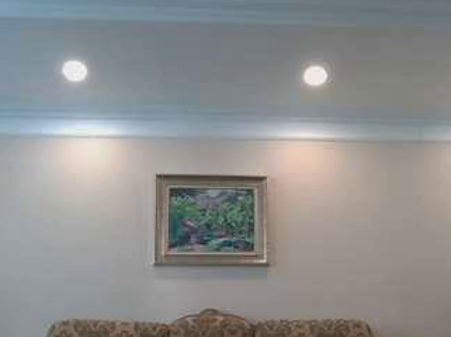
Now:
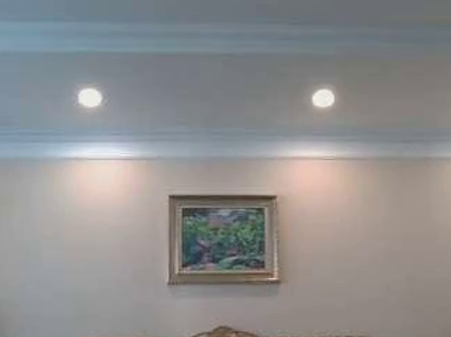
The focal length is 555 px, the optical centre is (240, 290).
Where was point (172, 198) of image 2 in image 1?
[159, 178]
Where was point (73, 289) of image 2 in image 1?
[56, 270]
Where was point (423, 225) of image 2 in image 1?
[416, 208]
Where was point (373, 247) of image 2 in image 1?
[364, 231]
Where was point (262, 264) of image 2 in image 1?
[251, 246]
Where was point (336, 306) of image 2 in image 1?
[326, 290]
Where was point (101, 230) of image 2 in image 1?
[86, 210]
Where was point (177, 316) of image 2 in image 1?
[163, 298]
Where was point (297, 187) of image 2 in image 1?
[287, 169]
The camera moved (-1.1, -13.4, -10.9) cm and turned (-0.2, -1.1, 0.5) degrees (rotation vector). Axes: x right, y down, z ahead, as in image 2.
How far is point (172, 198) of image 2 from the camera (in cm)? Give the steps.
Match in image 1: (159, 178)
Lens distortion: small
With the camera's turn undone = (159, 178) rotated by (0.2, 1.1, -0.5) degrees = (169, 177)
Shift in y = 177 - 198 = -21 px
Pixels from centre = 177 - 290 = -113 px
Depth = (focal length × move down - pixels from centre × move ahead) / shift = (555 × (-13.4) - (-113) × (-10.9)) / (-21) = (-7437 - 1231.7) / (-21) = -8668.7 / (-21) = 412.8 cm
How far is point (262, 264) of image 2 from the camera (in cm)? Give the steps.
Match in image 1: (251, 246)
Lens distortion: small
With the camera's turn undone = (251, 246) rotated by (0.2, 1.1, -0.5) degrees = (261, 244)
Shift in y = 244 - 264 = -20 px
Pixels from centre = 244 - 290 = -46 px
Depth = (focal length × move down - pixels from centre × move ahead) / shift = (555 × (-13.4) - (-46) × (-10.9)) / (-20) = (-7437 - 501.4) / (-20) = -7938.4 / (-20) = 396.9 cm
